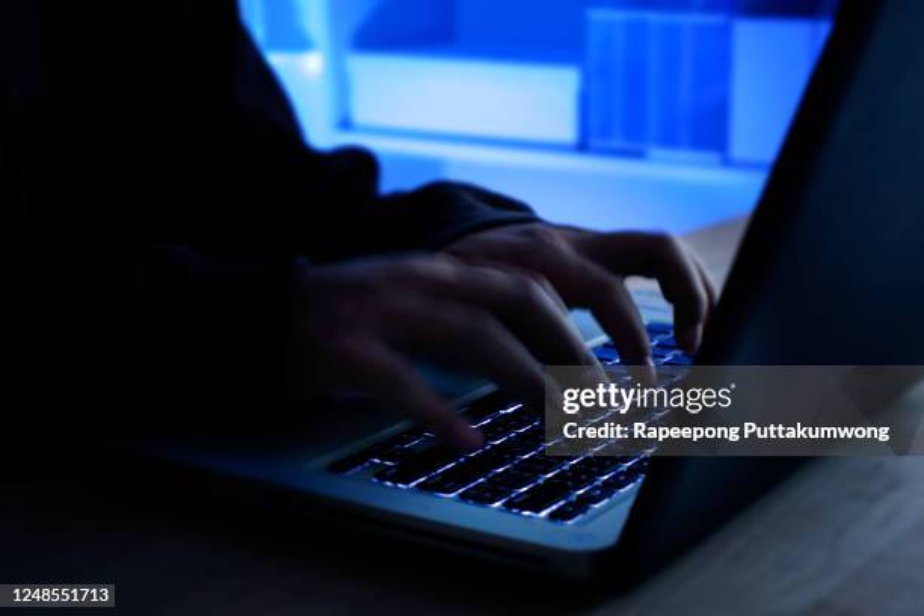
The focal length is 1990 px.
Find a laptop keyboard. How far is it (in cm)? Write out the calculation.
Pixel: (509, 456)
Edges: (331, 471), (690, 360)
Span in the image = √((690 - 331)² + (471 - 360)²) = 376 px
Physical span ≈ 21.0 cm
Distance from the camera = focal length · physical span / span in the image = 1990 · 21.0 / 376 = 111.1 cm
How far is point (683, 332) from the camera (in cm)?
132.2
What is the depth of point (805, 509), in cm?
111.3
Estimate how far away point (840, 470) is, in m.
1.167
